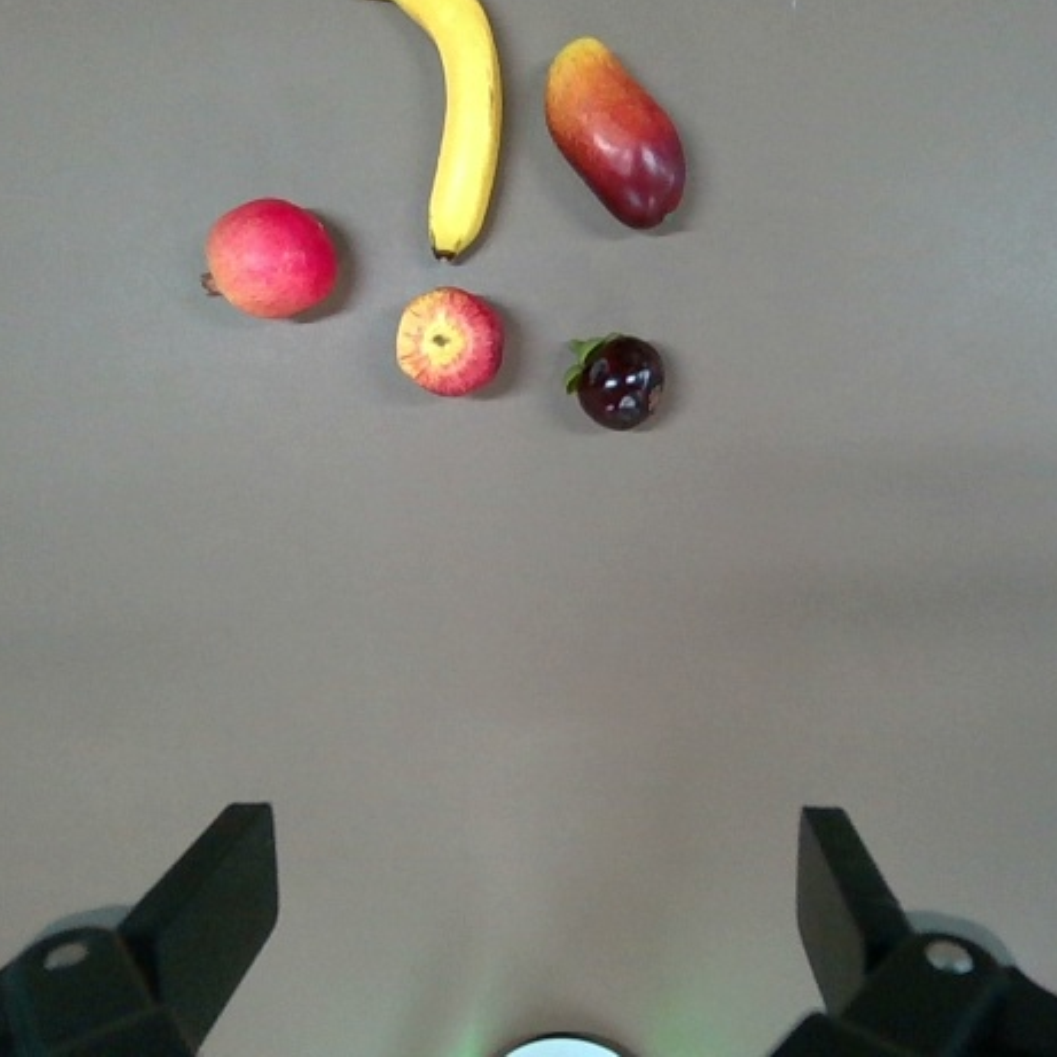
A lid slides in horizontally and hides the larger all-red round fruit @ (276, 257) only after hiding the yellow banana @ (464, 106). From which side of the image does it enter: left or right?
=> right
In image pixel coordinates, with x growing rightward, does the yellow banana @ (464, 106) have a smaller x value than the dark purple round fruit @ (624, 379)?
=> yes
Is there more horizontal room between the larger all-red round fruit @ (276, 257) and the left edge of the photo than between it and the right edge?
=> no
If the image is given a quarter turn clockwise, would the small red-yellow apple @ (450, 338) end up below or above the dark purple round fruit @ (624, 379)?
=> above
